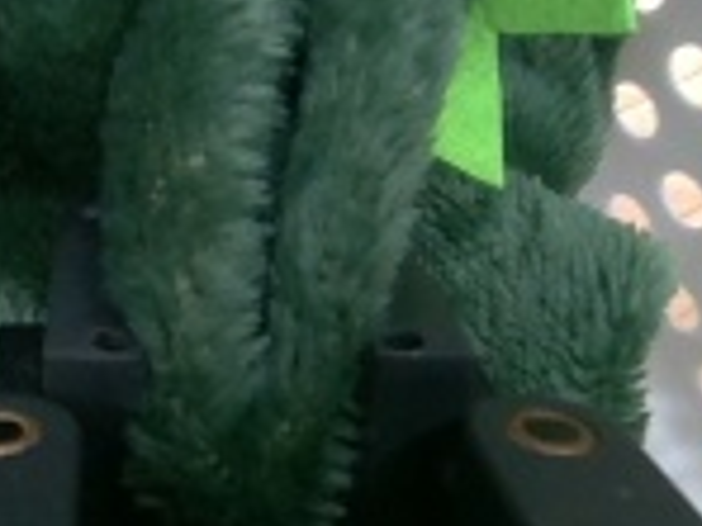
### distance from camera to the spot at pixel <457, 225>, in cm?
~9.9 centimetres

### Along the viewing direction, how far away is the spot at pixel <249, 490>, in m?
~0.078 metres

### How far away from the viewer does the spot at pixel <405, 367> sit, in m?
~0.079 metres

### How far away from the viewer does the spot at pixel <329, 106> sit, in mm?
~78 millimetres

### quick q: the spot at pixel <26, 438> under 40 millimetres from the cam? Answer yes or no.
no

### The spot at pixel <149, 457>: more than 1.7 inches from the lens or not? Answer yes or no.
yes

